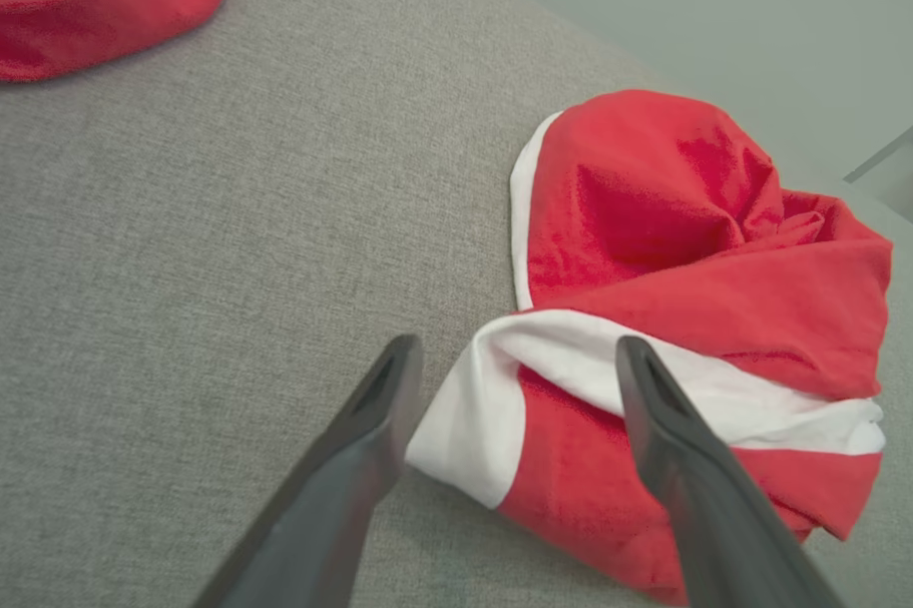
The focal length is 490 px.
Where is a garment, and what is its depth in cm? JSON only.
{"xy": [692, 309], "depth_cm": 15.4}
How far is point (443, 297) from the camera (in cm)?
17.8
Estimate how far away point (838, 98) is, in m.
0.712
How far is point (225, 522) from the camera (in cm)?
13.0
